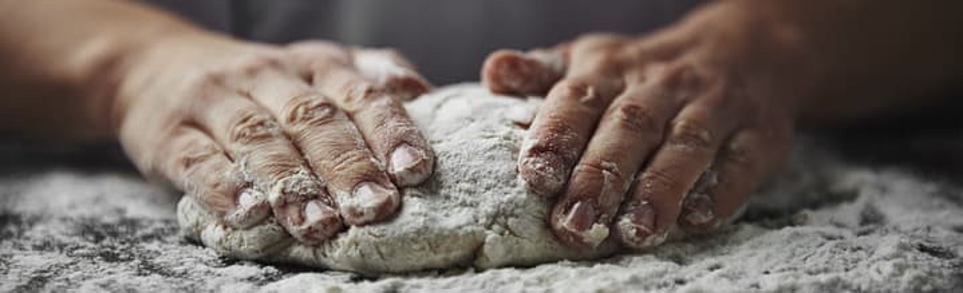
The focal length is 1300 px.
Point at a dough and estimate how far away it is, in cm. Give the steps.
Pixel: (431, 209)
Opposite edges: (190, 237), (520, 181)
Apparent size = √((520 − 190)² + (237 − 181)²) = 335 px
True size ≈ 17.5 cm
Depth = focal length × true size ÷ apparent size = 1300 × 17.5 ÷ 335 = 67.9 cm
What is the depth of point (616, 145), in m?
0.70
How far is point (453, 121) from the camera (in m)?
0.74
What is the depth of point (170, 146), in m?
0.76
